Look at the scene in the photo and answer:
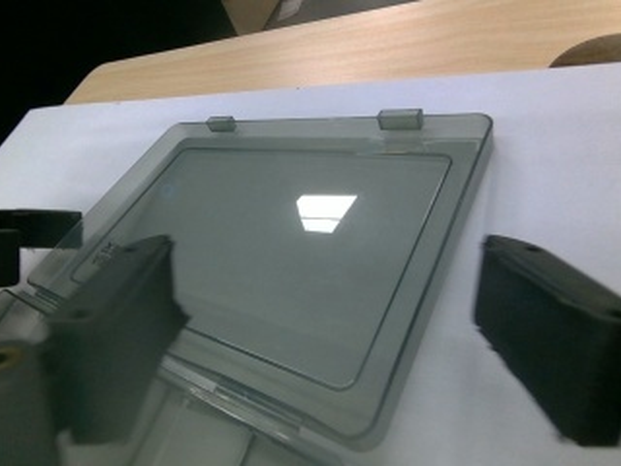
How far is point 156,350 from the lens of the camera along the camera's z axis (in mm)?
88

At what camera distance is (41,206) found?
322 mm

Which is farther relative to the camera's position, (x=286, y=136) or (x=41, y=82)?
(x=41, y=82)

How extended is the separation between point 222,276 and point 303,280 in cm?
4.4

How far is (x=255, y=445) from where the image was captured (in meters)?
0.147

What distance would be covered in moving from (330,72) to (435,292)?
19.5 centimetres

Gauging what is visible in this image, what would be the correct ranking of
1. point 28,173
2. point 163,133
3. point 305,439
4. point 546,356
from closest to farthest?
point 546,356
point 305,439
point 163,133
point 28,173

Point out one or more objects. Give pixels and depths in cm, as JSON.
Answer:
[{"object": "lid", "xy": [303, 233], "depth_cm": 19.1}]

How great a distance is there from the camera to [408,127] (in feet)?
0.644

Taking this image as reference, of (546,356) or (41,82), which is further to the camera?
(41,82)

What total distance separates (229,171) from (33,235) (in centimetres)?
12.1

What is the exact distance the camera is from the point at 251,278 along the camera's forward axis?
7.43 inches

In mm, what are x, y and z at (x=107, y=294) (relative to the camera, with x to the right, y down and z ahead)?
(-37, 11, 74)

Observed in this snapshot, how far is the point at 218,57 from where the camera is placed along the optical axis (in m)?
0.380

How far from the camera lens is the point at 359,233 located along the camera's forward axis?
178mm

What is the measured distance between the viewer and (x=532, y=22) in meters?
0.236

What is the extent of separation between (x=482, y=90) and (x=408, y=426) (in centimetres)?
14.7

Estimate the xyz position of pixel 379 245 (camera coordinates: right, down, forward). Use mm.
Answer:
(27, 5, 171)
